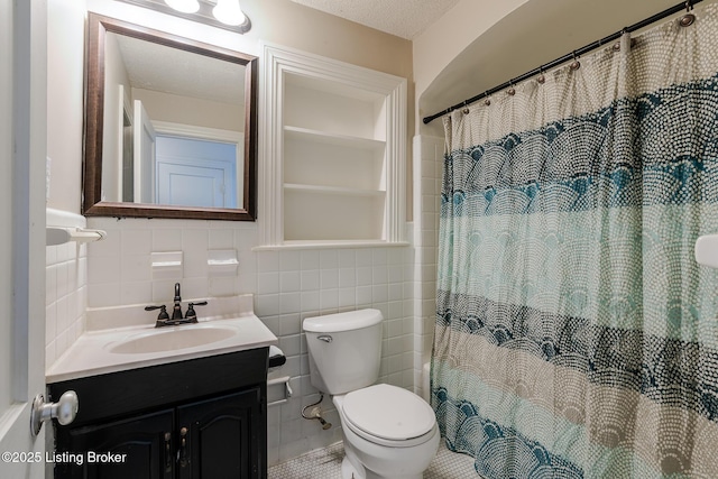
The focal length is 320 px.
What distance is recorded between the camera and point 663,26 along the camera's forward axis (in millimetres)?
1046

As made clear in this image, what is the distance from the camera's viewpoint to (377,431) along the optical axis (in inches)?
49.6

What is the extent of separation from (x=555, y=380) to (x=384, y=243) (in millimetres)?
1043

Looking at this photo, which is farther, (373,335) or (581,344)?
(373,335)

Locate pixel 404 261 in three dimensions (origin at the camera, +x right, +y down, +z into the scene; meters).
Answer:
(0.28, 0.14, 2.01)

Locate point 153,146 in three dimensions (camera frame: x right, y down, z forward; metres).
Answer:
(-0.89, -0.40, 1.40)

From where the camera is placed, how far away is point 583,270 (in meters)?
1.26

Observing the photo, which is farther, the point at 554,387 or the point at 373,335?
the point at 373,335

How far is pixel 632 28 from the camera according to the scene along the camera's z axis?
3.65 ft

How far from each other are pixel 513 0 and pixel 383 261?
141 cm

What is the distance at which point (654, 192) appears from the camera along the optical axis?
1048mm

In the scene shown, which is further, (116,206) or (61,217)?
(116,206)

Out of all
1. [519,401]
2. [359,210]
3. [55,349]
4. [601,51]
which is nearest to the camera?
[55,349]

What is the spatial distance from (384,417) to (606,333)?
90cm

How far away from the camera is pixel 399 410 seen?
139 cm

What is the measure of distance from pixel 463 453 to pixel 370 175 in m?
1.66

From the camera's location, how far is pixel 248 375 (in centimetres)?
115

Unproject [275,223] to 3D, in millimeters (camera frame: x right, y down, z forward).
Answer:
(-421, -79, 1621)

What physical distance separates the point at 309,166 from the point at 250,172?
1.29 feet

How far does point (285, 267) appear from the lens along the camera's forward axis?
1.65 meters

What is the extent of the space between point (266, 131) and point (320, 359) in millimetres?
1156

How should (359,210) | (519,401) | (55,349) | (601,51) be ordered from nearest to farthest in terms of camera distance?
1. (55,349)
2. (601,51)
3. (519,401)
4. (359,210)

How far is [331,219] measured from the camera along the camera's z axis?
1.91 metres
